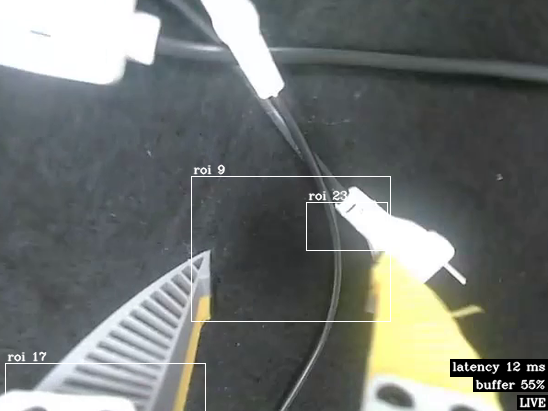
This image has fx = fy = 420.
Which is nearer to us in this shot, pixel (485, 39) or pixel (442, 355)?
Pixel (442, 355)
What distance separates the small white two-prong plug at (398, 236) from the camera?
14.1 cm
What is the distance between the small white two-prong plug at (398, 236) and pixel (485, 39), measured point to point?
6.5 cm
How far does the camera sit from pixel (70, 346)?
14.4 cm
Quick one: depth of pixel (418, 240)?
14.2 cm
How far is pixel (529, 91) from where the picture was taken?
13.1 cm
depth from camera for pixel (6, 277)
13.6 cm
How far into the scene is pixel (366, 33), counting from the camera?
12.2 cm
